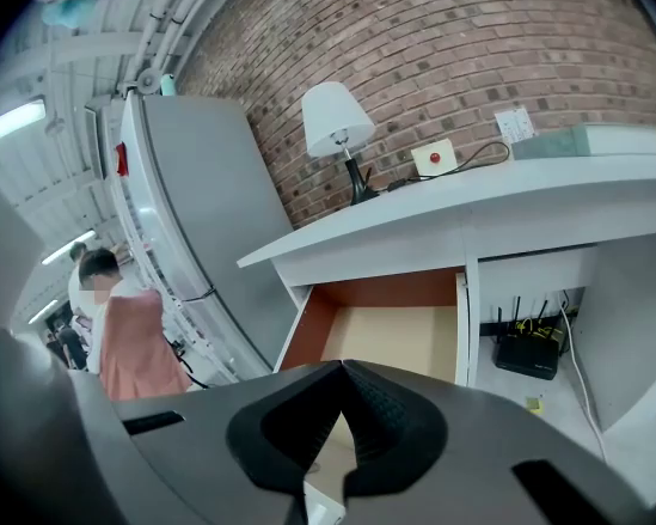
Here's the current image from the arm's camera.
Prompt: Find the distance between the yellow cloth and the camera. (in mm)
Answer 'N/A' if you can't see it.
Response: N/A

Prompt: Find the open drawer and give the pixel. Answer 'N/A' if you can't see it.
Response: (x=391, y=331)

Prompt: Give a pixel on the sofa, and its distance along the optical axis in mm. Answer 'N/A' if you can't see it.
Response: N/A

